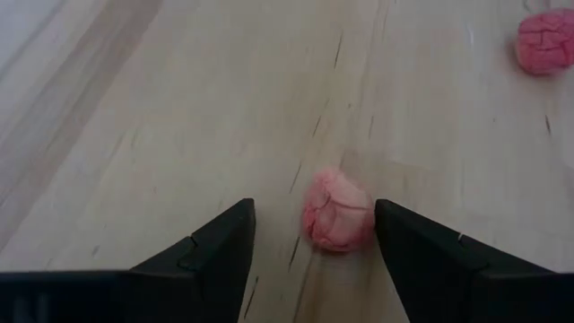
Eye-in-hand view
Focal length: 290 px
will need to grip the small pink fruit, how wide is it
A. 25 mm
B. 13 mm
=> A
